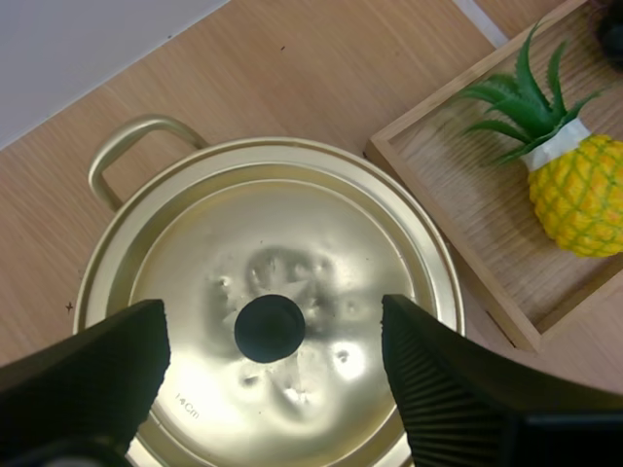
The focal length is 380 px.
<question>Give a pixel on the gold lid, and its distance along the optical axis in m. Don't guess: give 'None' if it isn't shown.</question>
<answer>(x=321, y=244), 0.173 m</answer>
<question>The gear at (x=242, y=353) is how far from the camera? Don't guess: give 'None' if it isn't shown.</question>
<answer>None</answer>
<question>Give a pixel on the black knob, and its distance along the optical axis in m. Don't guess: give 'None' if it isn't shown.</question>
<answer>(x=270, y=328), 0.141 m</answer>
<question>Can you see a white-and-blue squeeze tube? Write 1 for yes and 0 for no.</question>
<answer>0</answer>
